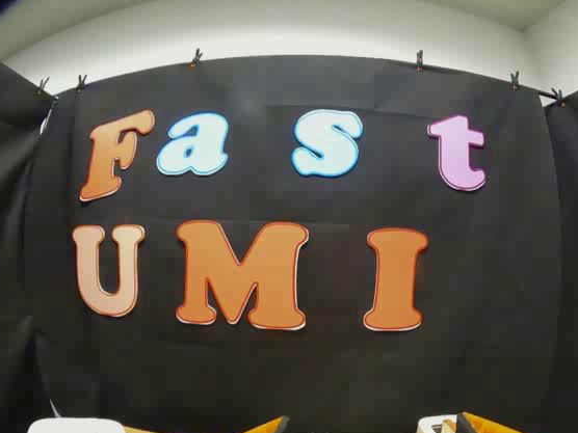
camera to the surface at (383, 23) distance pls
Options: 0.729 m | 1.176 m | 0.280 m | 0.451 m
1.176 m
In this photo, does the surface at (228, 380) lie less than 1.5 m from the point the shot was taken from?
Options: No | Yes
Yes
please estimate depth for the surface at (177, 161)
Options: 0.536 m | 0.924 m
0.924 m
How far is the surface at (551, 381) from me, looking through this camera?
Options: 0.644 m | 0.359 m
0.644 m
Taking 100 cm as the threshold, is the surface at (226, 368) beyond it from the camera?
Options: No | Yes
No
